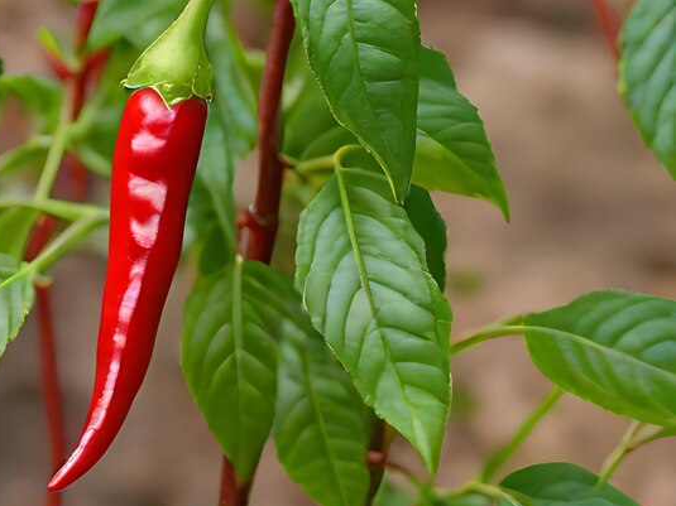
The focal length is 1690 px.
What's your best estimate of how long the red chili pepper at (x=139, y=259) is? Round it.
9 centimeters
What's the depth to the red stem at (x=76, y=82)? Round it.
56 centimeters
